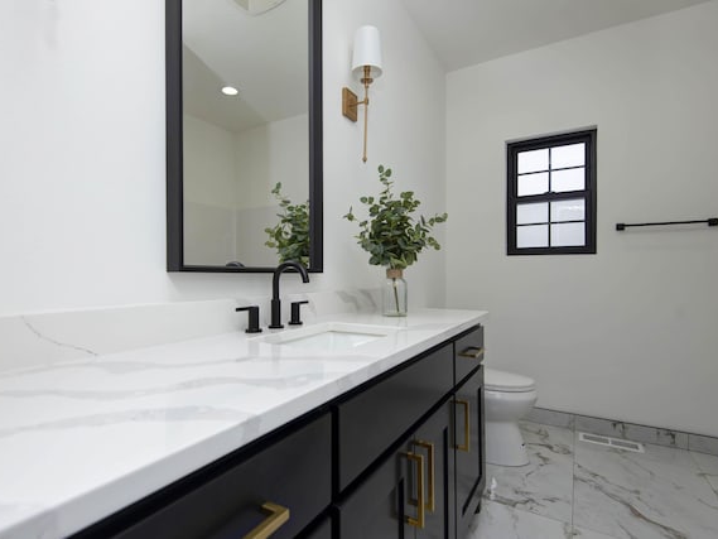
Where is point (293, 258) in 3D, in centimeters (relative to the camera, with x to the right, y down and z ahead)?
(-23, -4, 139)

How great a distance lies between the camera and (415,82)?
98.3 inches

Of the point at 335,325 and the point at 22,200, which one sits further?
the point at 335,325

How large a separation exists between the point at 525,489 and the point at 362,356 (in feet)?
5.21

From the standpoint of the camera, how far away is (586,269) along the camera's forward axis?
2.58 m

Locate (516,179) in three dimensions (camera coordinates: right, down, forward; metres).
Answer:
(1.13, -0.64, 2.86)

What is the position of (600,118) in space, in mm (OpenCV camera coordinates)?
(1521, -958, 2536)

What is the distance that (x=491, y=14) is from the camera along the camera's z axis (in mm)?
2374

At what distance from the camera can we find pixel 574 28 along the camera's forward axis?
2507 millimetres

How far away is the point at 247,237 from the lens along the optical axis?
1.23 metres

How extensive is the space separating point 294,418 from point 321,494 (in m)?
0.14

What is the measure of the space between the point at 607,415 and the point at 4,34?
3.13m

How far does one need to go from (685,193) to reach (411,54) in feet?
5.89

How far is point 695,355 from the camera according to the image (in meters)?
2.31

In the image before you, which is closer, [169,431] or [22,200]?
[169,431]

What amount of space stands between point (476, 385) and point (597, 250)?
1.54 metres

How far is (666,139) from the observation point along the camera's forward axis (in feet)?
7.78

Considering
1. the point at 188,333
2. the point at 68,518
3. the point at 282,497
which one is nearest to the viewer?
the point at 68,518

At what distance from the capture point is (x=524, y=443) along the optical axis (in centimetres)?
232

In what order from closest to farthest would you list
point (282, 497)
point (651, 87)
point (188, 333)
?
point (282, 497) → point (188, 333) → point (651, 87)

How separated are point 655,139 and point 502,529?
7.59ft

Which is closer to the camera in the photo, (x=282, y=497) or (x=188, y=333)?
(x=282, y=497)

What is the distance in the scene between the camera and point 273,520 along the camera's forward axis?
46 centimetres
